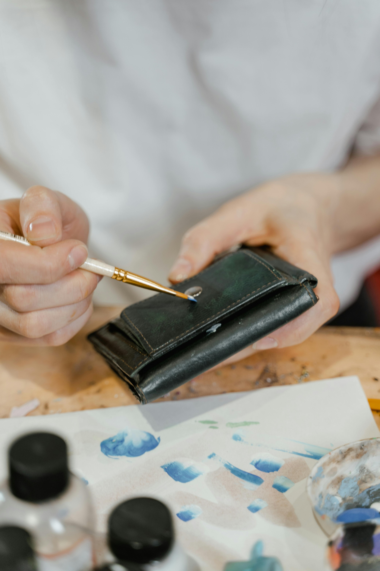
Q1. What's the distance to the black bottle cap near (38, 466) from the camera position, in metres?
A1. Seen from the camera, the black bottle cap near (38, 466) lies at a depth of 0.229 m.

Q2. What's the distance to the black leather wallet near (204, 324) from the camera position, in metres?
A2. Seen from the camera, the black leather wallet near (204, 324) lies at a depth of 0.319 m.

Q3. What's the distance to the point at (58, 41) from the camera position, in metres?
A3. Seen from the camera, the point at (58, 41) lies at a depth of 0.388 m.

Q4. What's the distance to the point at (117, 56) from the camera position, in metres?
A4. Seen from the camera, the point at (117, 56) lies at a depth of 0.391 m.

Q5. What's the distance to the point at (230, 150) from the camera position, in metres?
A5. Seen from the camera, the point at (230, 150) lies at a depth of 0.447 m.

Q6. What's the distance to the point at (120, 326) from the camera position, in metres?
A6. Seen from the camera, the point at (120, 326) lies at a depth of 0.347 m.

